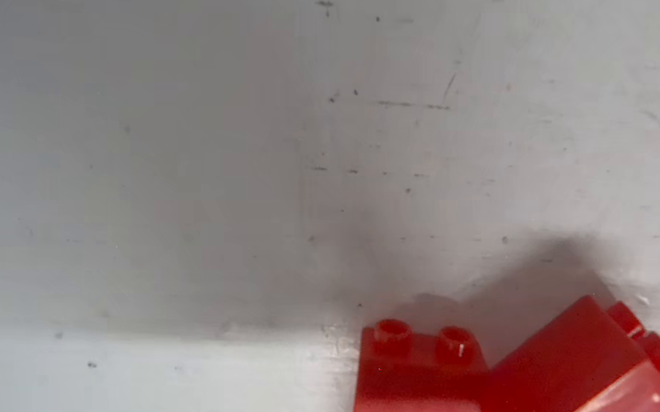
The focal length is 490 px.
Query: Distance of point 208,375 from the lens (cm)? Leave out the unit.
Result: 14
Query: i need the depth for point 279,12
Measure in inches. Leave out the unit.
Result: 5
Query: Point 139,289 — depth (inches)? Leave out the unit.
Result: 5
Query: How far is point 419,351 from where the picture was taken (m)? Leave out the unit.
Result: 0.12
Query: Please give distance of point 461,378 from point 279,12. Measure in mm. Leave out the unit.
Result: 89
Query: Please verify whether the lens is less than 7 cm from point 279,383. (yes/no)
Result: No
